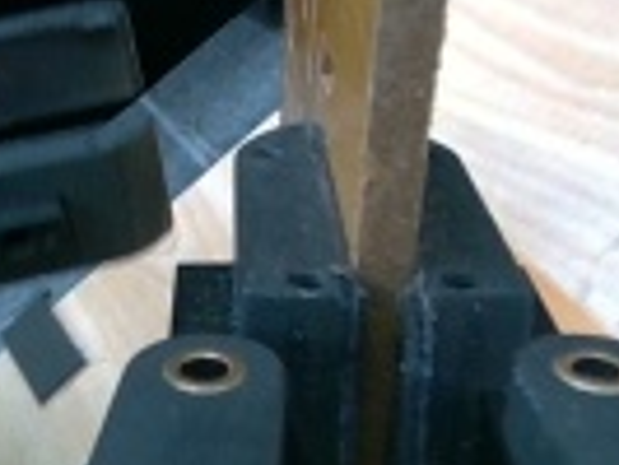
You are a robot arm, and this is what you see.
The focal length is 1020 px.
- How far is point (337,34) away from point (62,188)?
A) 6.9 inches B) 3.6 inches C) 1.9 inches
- B) 3.6 inches
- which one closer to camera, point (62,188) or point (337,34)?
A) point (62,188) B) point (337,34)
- B) point (337,34)
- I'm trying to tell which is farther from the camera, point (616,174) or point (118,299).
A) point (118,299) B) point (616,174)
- A) point (118,299)
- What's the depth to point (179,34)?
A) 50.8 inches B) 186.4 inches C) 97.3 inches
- A) 50.8 inches
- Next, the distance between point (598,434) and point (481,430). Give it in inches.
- 0.6 inches.
